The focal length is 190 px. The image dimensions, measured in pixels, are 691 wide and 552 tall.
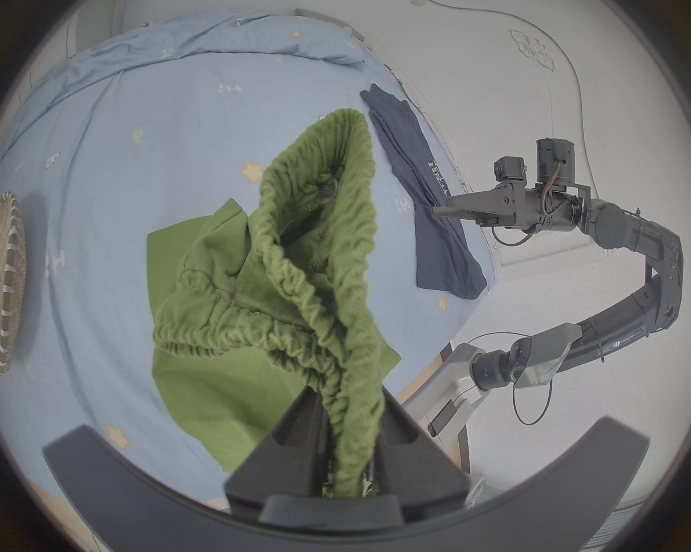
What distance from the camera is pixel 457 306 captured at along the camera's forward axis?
429 millimetres

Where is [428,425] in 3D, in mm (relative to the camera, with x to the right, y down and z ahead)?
(156, 282, 279)

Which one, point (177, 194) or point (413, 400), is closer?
point (177, 194)

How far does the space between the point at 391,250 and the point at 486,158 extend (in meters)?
0.604

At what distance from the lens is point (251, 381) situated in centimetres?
17.6

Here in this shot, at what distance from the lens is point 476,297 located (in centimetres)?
45.5

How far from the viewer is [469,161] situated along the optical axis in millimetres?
580

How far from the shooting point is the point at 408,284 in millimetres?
358

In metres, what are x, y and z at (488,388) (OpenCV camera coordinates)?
(0.319, 0.252, 0.319)

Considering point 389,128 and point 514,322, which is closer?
point 389,128

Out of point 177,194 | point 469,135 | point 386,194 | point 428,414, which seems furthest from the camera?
point 469,135

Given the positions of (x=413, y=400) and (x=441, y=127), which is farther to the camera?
(x=441, y=127)

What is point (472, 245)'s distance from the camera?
530mm

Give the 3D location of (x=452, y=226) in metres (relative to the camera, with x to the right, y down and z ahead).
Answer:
(0.287, -0.133, 0.457)

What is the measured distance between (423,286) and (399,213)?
16.4cm

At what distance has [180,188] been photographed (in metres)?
0.191

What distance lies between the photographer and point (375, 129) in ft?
1.372

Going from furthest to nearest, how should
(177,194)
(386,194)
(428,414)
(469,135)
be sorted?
1. (469,135)
2. (386,194)
3. (428,414)
4. (177,194)

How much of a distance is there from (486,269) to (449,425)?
501mm

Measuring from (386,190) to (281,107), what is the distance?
0.287 meters

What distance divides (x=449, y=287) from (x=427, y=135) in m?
0.579

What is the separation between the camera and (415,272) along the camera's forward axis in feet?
1.228

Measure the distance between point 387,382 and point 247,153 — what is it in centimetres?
44.4
